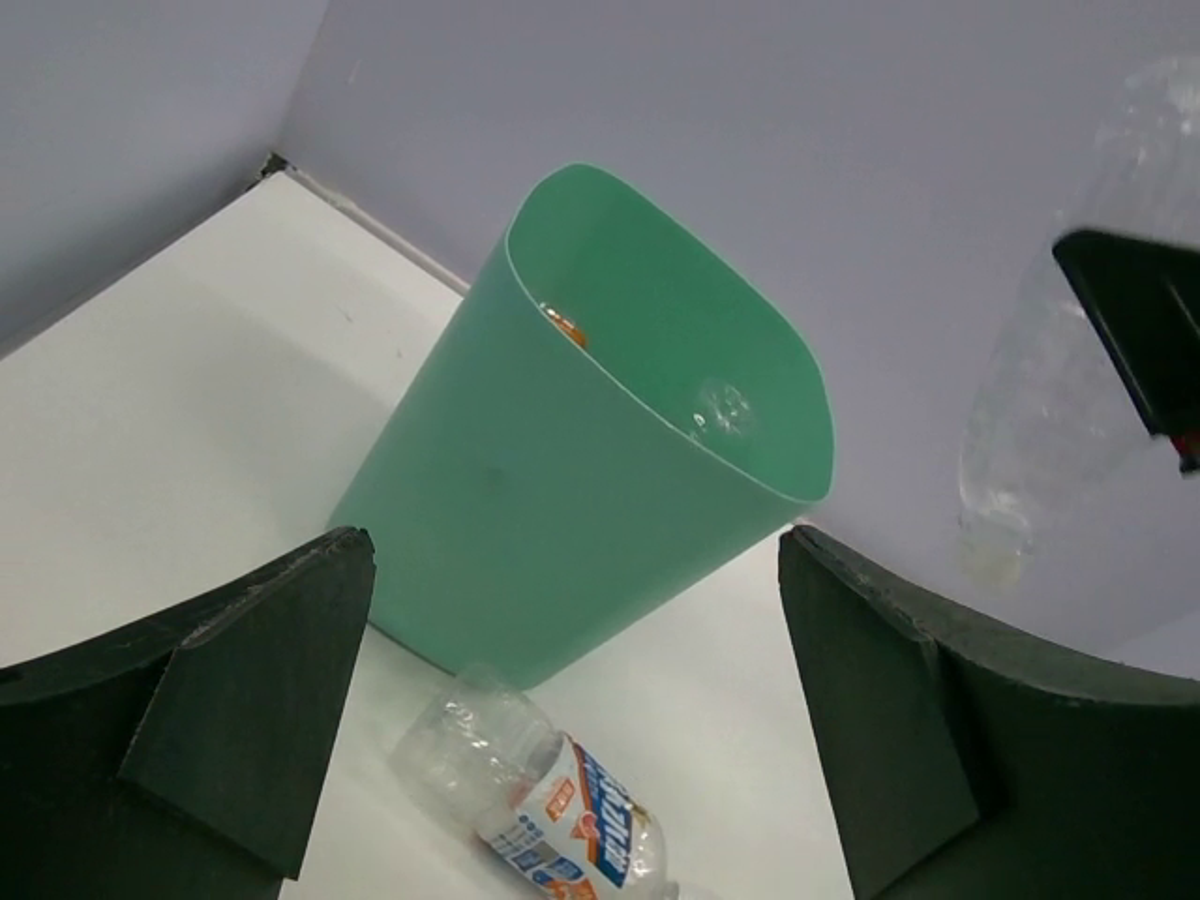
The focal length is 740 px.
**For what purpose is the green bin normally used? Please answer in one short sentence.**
It is normally used to hold rubbish or discarded items.

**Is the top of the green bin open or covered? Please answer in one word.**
Open

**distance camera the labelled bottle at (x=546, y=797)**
0.392 m

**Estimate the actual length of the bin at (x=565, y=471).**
0.303 m

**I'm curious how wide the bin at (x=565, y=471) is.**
0.183 m

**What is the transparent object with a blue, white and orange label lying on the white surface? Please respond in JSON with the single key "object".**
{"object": "plastic bottle"}

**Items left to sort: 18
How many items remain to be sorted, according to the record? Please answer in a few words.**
18 items

